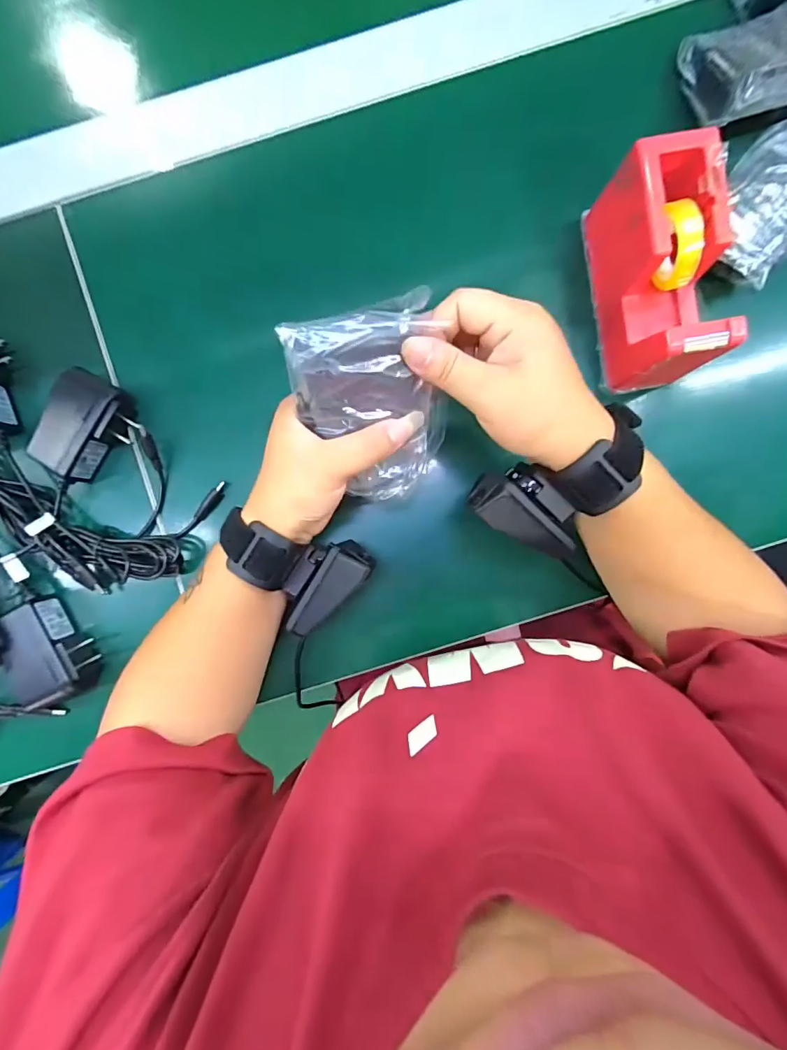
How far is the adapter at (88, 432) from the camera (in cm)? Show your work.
Endpoints: (107, 380), (52, 474)
True size ≈ 7.7 cm
Size in the image = √((107 - 52)² + (474 - 380)²) = 109 px
Focal length ≈ 460 px
Distance from the camera = focal length × true size / size in the image = 460 × 7.7 / 109 = 32.5 cm
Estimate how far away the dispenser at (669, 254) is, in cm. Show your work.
Endpoints: (643, 138), (678, 380)
True size ≈ 15.9 cm
Size in the image = √((678 - 643)² + (380 - 138)²) = 245 px
Distance from the camera = focal length × true size / size in the image = 460 × 15.9 / 245 = 29.9 cm
